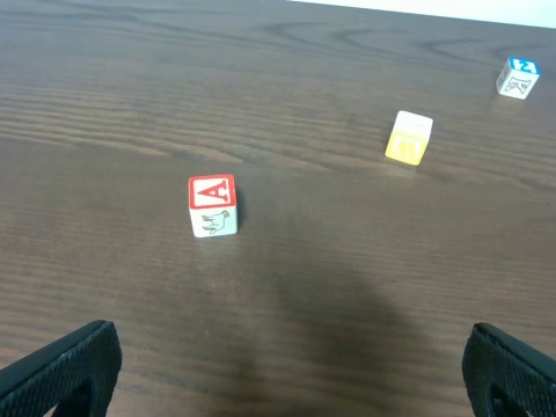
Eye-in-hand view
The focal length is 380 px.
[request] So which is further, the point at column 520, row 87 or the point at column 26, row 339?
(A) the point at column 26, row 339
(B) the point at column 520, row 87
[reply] (B)
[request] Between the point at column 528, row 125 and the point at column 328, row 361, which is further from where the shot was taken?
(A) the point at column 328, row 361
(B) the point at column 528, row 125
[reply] (B)
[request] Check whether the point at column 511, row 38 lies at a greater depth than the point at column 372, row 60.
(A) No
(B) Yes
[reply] (B)
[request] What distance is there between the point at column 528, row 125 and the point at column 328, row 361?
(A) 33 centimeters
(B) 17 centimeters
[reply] (A)
